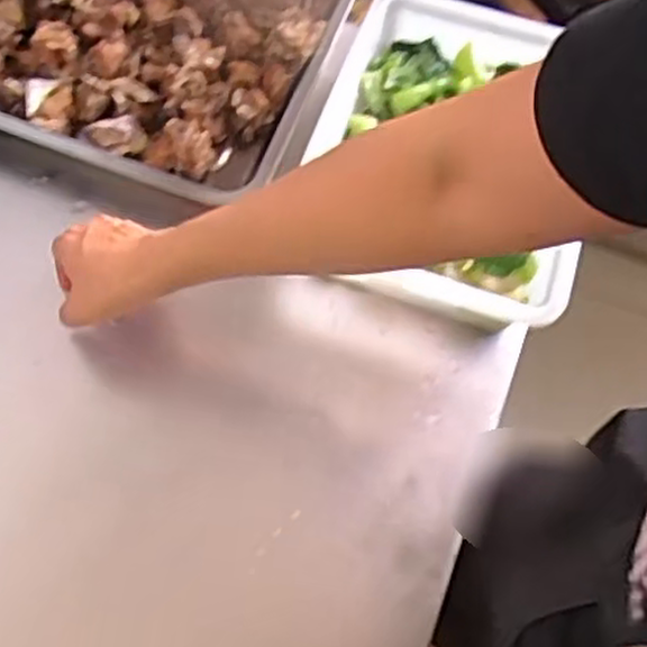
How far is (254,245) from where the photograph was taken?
474 millimetres

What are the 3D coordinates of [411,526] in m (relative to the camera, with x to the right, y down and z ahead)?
(0.058, 0.135, 0.603)

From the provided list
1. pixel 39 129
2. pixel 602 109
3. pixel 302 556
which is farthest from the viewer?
pixel 39 129

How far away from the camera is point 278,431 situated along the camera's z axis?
25.09 inches

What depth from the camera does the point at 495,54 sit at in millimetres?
712

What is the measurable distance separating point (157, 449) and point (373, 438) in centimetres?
15.9

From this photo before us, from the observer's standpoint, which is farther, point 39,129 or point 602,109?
point 39,129

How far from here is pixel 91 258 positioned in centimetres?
54.8

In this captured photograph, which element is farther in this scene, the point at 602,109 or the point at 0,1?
the point at 0,1

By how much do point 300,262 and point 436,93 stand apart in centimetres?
28.9

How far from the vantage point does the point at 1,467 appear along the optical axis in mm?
587

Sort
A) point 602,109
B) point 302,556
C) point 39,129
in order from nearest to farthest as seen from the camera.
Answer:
point 602,109 < point 302,556 < point 39,129

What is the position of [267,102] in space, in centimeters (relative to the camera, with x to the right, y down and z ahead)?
(-4.8, -19.2, 69.5)

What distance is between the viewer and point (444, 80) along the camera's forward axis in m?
0.694

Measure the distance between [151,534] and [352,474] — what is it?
5.82 inches

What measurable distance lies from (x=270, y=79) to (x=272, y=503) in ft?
1.162

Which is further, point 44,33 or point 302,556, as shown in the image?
point 44,33

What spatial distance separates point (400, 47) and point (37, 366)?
16.09 inches

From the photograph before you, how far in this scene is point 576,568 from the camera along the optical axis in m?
0.420

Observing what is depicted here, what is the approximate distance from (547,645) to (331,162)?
0.824 feet

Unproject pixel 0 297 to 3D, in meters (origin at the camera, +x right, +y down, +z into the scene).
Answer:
(-0.259, -0.021, 0.644)

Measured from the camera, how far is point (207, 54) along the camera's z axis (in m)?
0.719

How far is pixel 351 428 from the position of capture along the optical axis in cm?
64.5
